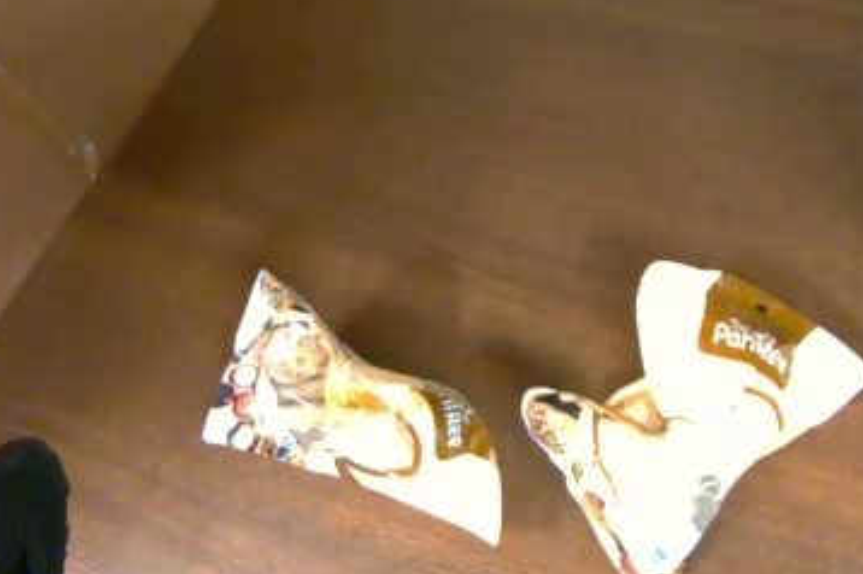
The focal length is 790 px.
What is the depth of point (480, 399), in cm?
52.8
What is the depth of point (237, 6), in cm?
75.7
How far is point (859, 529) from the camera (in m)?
0.46
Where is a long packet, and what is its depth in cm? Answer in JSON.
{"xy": [321, 411], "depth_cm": 48.5}
